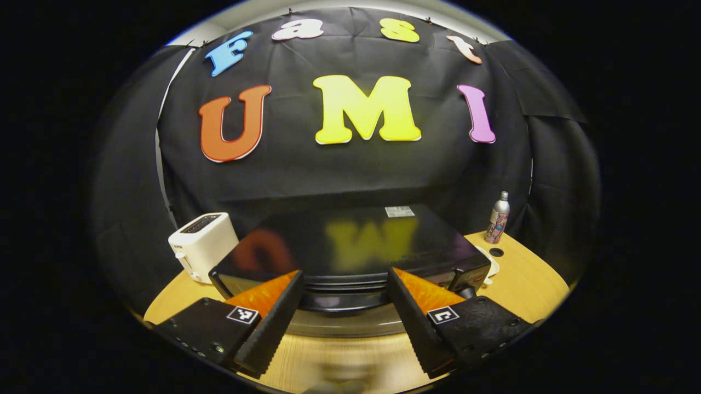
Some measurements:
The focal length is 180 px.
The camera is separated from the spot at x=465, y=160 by 51.2 centimeters.
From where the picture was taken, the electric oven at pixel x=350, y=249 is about 18.9 centimeters away.
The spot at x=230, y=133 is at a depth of 43.6 centimeters.
